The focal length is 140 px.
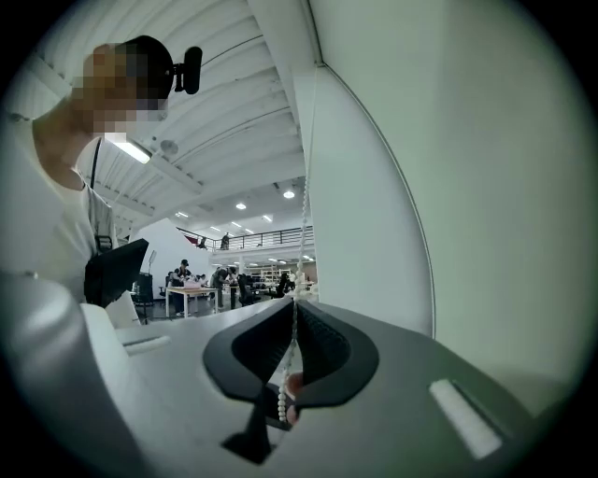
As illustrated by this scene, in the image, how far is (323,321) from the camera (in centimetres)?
7.5

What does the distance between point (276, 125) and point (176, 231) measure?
4.598 meters

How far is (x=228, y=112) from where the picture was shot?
101.9 centimetres

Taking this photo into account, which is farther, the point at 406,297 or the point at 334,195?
the point at 334,195

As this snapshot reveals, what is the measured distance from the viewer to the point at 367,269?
21.5 cm

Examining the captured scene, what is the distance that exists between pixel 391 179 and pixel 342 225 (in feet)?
0.461

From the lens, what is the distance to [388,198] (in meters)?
0.234

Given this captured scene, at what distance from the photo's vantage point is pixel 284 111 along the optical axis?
1.095 meters

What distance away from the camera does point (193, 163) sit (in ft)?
5.034

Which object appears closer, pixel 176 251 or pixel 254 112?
pixel 254 112

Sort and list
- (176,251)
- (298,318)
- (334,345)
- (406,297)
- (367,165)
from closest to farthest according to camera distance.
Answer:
(334,345)
(298,318)
(406,297)
(367,165)
(176,251)

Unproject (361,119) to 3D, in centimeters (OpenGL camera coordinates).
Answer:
(17.0, 31.5, -30.4)

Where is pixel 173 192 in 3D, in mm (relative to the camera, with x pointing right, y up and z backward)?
(-2233, 744, -1953)

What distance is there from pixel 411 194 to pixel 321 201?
0.566ft

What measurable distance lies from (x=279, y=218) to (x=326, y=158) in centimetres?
422.2

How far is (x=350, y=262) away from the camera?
22.6 centimetres

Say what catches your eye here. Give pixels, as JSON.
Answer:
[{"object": "beads", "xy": [282, 397]}]

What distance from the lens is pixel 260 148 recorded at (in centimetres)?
151.2
